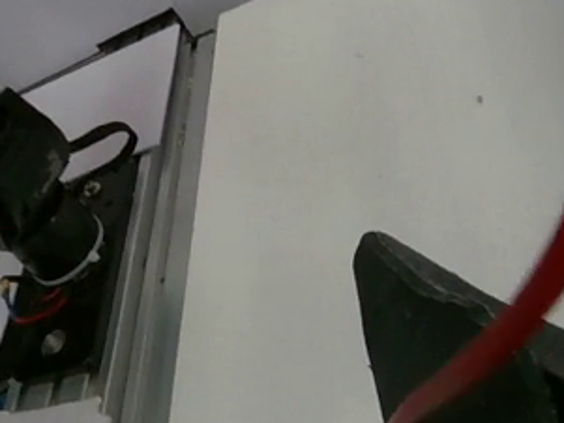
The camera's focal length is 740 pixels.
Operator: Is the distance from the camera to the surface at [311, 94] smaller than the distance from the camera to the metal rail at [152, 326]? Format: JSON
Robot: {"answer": false}
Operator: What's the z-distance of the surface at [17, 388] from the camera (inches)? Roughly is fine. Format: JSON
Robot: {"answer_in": 20}
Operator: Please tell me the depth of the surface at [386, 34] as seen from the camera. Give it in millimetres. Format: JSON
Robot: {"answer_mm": 571}
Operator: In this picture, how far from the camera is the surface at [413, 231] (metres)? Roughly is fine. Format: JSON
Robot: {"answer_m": 0.44}
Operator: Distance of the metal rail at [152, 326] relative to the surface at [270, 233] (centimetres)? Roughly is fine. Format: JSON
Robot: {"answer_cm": 10}
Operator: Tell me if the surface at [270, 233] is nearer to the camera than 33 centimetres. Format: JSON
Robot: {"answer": false}
